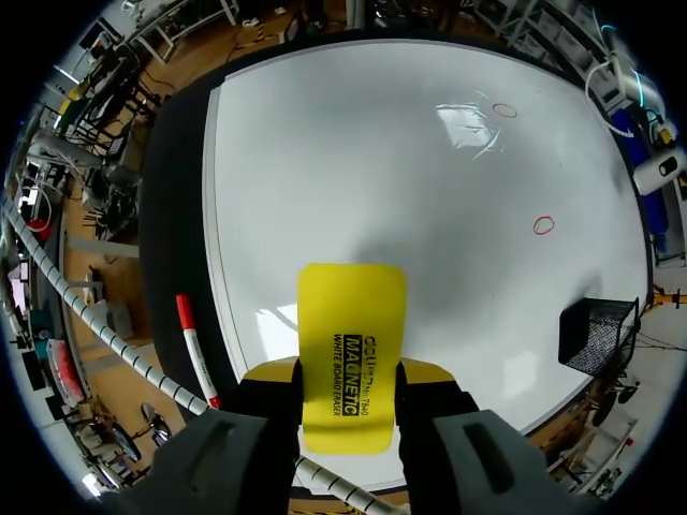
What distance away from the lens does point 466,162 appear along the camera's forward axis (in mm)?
190

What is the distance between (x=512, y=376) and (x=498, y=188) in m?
0.202

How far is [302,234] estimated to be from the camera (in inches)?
7.53

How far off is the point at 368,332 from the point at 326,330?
0.057 feet

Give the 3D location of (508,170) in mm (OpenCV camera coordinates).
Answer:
(175, -102, 188)

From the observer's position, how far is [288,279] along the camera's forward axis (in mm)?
189

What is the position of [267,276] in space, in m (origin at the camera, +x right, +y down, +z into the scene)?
(-0.072, 0.012, 0.190)

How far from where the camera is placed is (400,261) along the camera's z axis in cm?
18.7

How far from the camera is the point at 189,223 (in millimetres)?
200

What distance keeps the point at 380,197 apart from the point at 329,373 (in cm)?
15.0

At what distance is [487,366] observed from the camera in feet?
0.582

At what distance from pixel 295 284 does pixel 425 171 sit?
157 mm

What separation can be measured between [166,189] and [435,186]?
311 mm

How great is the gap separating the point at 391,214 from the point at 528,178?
0.180m

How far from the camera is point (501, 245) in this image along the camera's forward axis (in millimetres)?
184

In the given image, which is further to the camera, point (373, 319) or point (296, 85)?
point (296, 85)

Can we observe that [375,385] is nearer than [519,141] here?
Yes

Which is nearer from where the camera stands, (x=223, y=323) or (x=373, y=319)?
(x=373, y=319)

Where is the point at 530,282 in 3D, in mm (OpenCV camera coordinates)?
(190, 21, 180)

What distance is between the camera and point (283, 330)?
187 mm

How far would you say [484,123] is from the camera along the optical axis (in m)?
0.192
